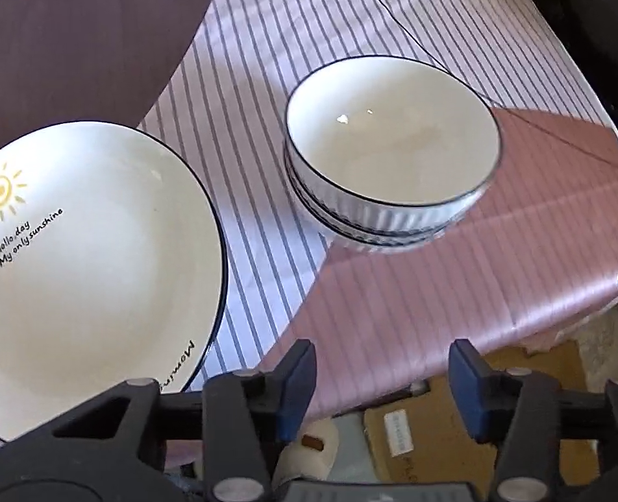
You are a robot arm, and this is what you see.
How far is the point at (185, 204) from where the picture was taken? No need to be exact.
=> 280 mm
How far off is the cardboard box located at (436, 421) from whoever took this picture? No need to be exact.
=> 997 mm
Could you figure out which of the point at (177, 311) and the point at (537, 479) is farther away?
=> the point at (177, 311)
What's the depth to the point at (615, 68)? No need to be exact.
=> 426 mm
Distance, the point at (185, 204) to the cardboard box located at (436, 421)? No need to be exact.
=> 892 mm
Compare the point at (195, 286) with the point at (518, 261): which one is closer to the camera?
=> the point at (195, 286)
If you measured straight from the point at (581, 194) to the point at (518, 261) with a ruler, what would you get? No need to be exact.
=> 105 mm
